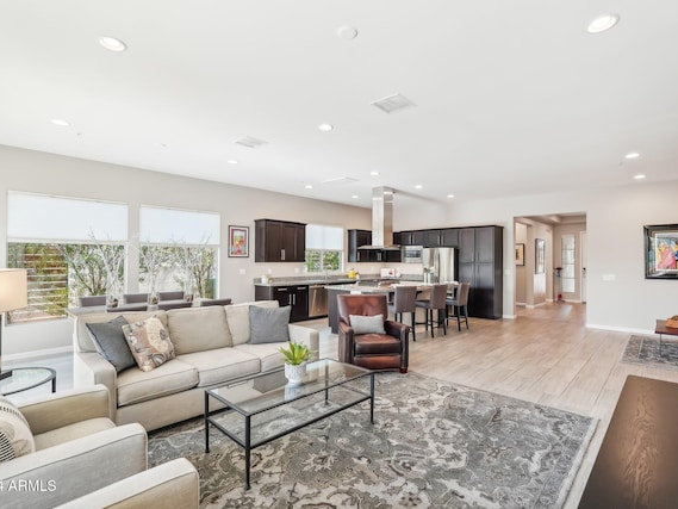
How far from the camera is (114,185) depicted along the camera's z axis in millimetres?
5858

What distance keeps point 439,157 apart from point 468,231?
3763mm

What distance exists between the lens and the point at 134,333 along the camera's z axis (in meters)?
3.07

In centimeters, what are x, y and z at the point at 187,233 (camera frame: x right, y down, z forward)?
(-276, -40, 670)

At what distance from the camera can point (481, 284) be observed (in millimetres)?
8160

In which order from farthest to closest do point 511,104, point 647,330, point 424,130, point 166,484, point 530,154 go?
point 647,330 > point 530,154 > point 424,130 > point 511,104 > point 166,484

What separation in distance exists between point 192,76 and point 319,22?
1.28 metres

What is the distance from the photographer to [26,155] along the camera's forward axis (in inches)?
202

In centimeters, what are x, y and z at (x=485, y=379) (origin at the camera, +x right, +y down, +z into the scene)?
(166, 141, 402)

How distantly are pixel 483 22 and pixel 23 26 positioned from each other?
2936 millimetres

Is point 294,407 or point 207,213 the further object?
point 207,213

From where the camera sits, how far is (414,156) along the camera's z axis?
16.7 feet

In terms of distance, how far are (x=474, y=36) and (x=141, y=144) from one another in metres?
4.25

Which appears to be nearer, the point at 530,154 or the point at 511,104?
the point at 511,104

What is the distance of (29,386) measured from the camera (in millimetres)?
2597

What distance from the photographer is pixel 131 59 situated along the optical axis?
273cm

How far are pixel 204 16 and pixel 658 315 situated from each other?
8178 mm

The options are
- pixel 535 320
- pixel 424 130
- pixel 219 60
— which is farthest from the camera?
pixel 535 320

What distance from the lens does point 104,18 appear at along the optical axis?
89.9 inches

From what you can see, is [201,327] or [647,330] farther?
[647,330]

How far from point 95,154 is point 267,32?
4.20 meters

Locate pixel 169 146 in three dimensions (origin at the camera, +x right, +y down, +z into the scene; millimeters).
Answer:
(-2218, -1428, 4817)

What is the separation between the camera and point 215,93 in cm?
326
